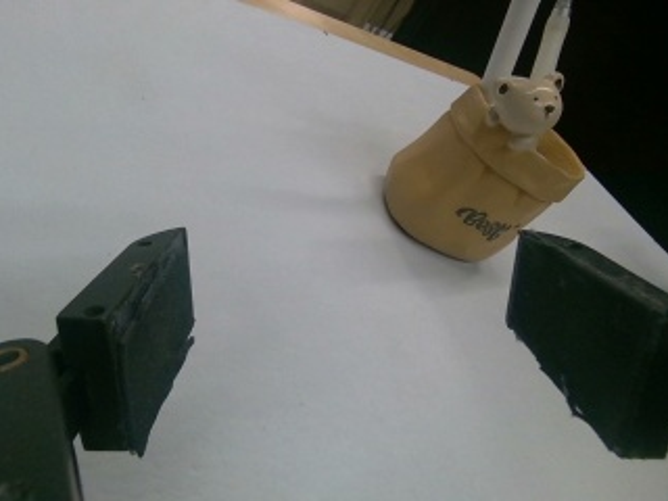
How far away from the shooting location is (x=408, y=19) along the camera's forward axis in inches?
62.55

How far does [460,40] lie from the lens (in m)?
1.445

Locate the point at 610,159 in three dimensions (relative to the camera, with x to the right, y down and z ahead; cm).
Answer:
(67.8, -22.4, 115.5)

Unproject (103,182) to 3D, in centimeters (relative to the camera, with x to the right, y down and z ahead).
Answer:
(-8.7, -2.6, 16.4)

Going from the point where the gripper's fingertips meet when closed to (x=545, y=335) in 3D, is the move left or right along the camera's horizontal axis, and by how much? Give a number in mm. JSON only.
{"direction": "right", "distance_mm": 40}

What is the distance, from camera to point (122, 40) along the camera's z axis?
0.230 m

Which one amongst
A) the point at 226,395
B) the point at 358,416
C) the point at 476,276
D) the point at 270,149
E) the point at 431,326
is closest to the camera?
the point at 226,395

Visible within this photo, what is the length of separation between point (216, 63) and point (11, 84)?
0.407ft

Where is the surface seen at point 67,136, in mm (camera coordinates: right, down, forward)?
(-104, -44, 169)

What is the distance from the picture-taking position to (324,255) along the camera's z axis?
210 mm

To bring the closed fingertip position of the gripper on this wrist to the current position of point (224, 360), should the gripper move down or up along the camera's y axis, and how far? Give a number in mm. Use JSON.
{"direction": "down", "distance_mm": 30}

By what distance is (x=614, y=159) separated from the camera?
3.764 ft

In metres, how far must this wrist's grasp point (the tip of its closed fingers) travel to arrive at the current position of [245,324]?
0.062

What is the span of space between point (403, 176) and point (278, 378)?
0.477 ft

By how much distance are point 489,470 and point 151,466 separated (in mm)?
131

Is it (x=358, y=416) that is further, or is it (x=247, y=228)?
(x=247, y=228)

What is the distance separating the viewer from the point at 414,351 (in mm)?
202

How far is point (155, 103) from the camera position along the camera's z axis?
0.212 m

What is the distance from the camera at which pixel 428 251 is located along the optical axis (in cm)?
26.5

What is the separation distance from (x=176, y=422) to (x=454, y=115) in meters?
0.199

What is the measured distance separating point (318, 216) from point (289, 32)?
21.7cm

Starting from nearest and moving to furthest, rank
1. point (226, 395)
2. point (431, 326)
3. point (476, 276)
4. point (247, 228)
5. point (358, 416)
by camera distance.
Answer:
point (226, 395), point (358, 416), point (247, 228), point (431, 326), point (476, 276)

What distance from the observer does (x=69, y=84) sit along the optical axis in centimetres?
18.8

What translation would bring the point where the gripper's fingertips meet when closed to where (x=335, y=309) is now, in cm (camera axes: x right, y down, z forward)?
(-0.3, 1.9, 7.8)

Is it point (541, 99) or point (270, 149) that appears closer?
point (541, 99)

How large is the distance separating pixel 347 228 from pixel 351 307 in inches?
2.06
